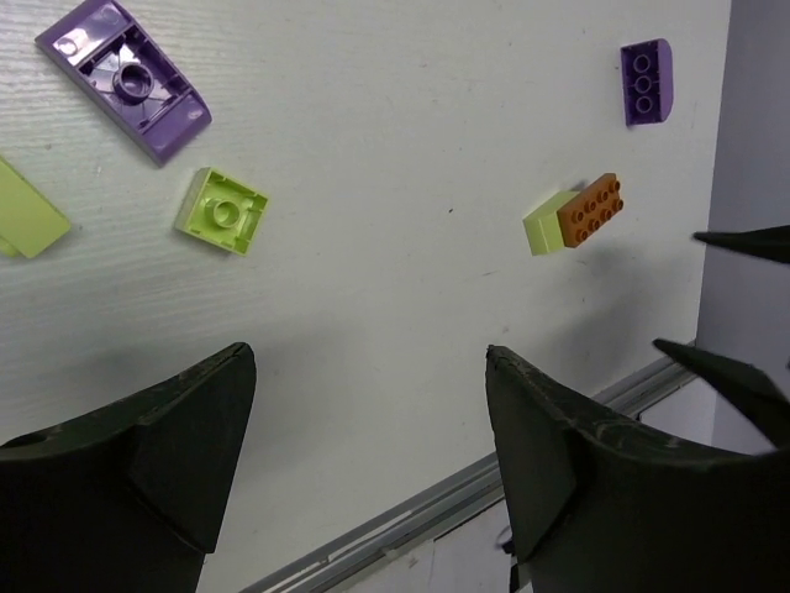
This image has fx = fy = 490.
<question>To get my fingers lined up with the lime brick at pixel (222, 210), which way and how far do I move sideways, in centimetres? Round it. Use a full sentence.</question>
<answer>The side-to-side move that centers the gripper on the lime brick at pixel (222, 210) is 7 centimetres to the left.</answer>
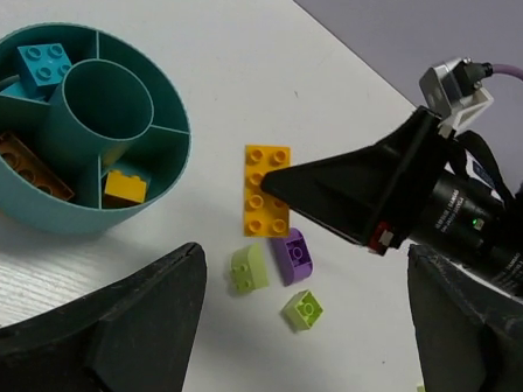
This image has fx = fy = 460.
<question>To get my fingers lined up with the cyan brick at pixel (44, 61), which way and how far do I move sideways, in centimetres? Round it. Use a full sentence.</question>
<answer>The side-to-side move that centers the gripper on the cyan brick at pixel (44, 61) is 20 centimetres to the left.</answer>
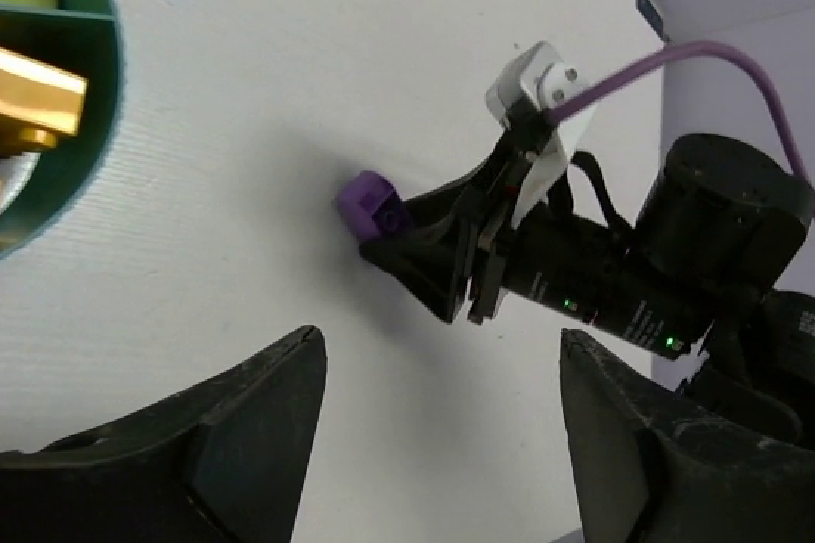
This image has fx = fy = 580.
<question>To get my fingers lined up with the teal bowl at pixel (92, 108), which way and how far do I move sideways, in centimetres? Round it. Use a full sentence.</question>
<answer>The side-to-side move that centers the gripper on the teal bowl at pixel (92, 108) is 12 centimetres to the left.</answer>
